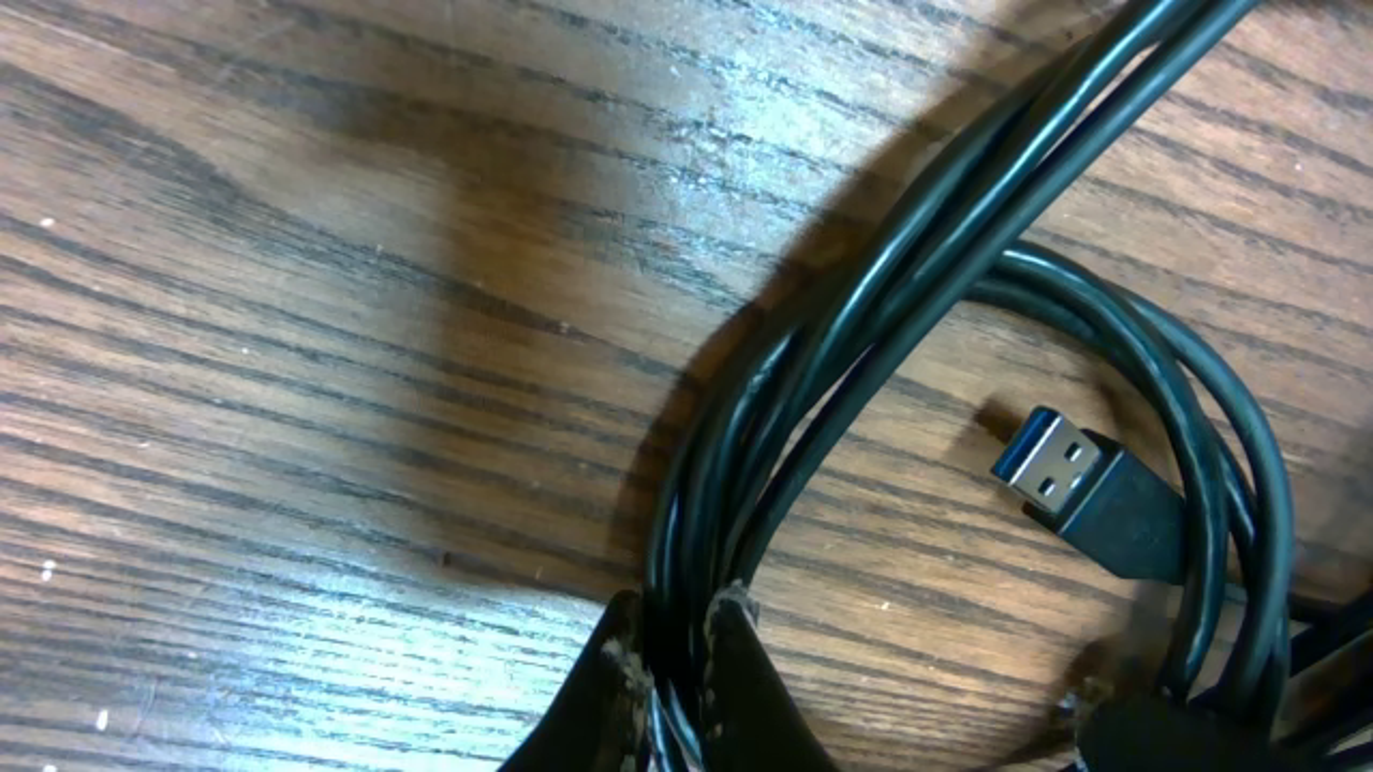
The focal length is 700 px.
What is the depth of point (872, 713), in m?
0.118
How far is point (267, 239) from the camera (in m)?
0.082
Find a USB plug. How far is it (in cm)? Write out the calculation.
Position in the image: (1099, 496)
Edge pixels: (1073, 543), (1134, 455)
Apparent span = sqrt((1134 - 1073)^2 + (543 - 455)^2) = 107 px
Actual span ≈ 1.6 cm
Depth = focal length * actual span / apparent span = 700 * 1.6 / 107 = 10.5 cm
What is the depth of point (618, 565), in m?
0.102
